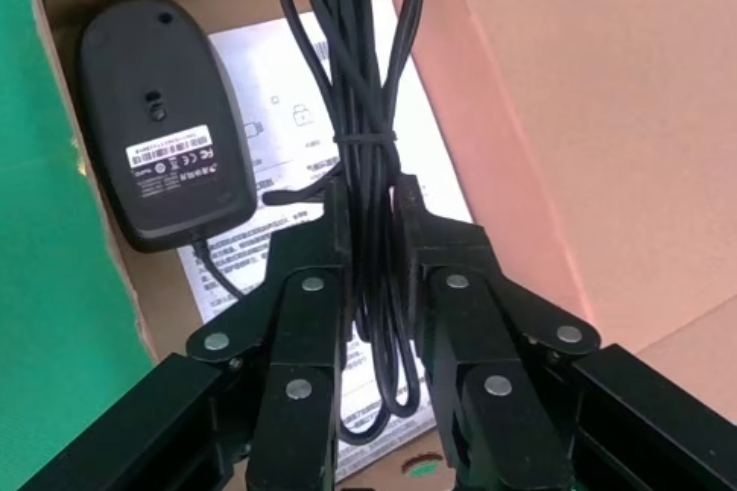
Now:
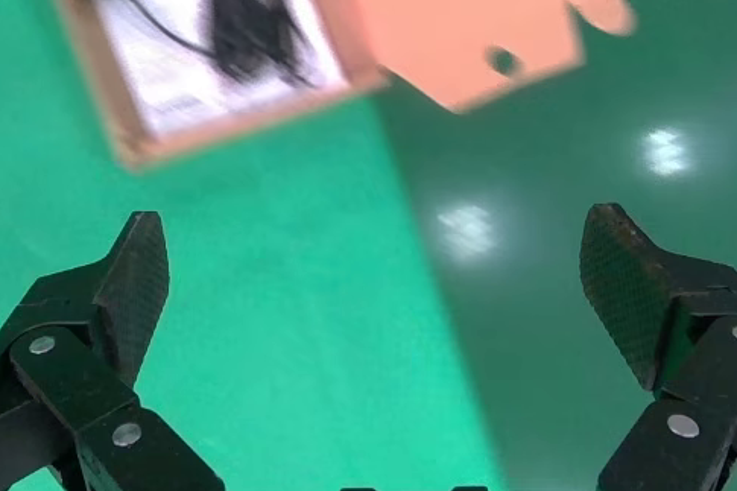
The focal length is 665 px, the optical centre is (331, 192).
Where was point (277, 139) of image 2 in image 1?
hidden
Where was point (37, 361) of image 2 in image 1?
on the gripper
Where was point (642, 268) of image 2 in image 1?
on the gripper
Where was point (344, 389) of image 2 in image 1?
out of view
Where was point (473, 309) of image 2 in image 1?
out of view
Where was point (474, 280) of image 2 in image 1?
out of view
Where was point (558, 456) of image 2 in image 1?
out of view
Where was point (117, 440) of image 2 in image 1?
on the gripper
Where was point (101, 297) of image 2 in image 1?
on the gripper
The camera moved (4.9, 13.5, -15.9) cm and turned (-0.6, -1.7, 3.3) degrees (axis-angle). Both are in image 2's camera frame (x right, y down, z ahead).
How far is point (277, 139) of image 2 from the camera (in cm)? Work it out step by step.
Same point in image 1: hidden, so can't triangulate
Depth by eye ≈ 45.4 cm
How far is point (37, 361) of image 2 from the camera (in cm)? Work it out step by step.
Same point in image 1: it moves with the camera, so can't triangulate
Depth by eye ≈ 9.6 cm
